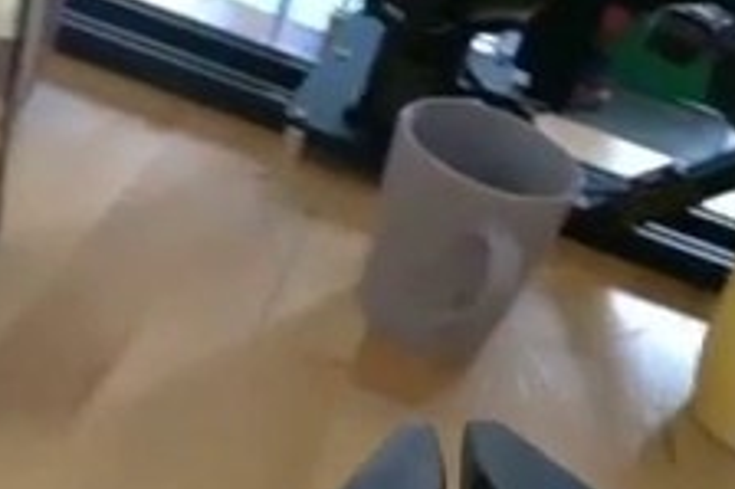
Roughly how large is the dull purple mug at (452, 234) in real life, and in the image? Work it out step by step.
Real size ≈ 12.4 cm
Edge pixels: (403, 346), (506, 115)
Size in pixels = √((506 − 403)² + (346 − 115)²) = 253 px
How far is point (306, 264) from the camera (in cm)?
55.0
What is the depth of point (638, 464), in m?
0.494
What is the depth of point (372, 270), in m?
0.515
